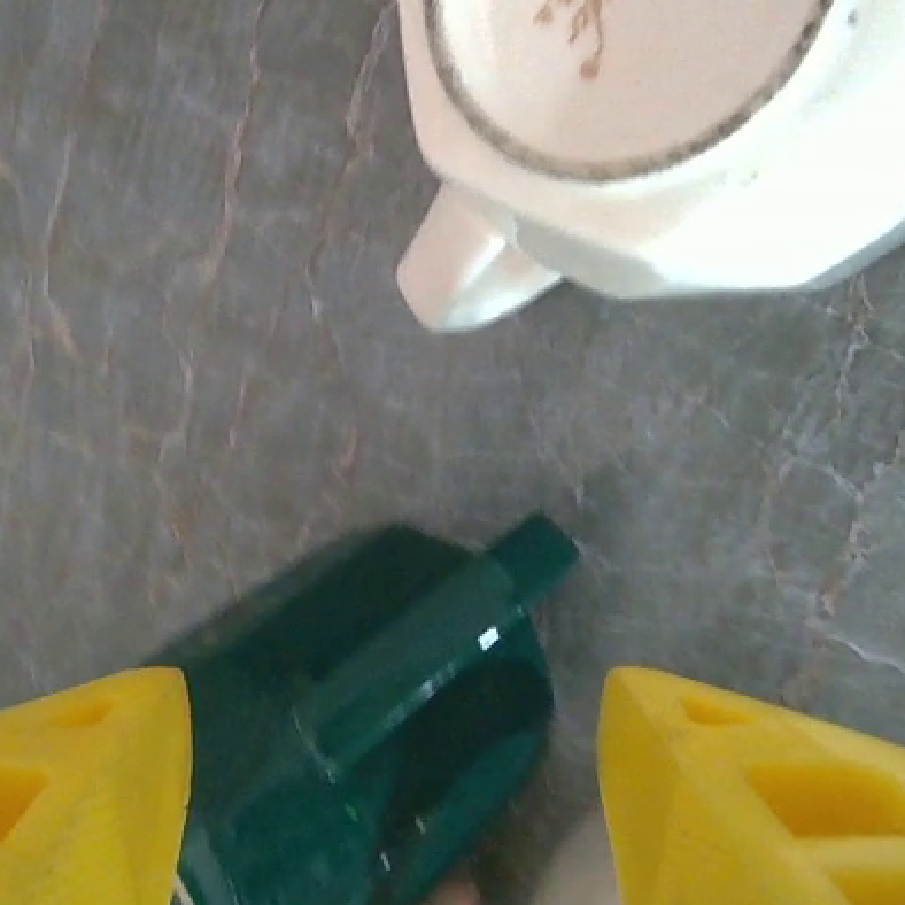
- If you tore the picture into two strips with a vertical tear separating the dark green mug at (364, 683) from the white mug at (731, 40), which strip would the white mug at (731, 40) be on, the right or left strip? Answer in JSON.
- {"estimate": "right"}
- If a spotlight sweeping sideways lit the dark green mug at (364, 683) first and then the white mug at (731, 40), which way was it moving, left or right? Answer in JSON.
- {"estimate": "right"}
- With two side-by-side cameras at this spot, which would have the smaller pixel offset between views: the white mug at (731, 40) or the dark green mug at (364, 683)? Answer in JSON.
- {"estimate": "the dark green mug"}
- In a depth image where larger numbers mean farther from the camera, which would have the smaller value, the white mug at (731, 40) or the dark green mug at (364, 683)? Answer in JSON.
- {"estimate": "the white mug"}
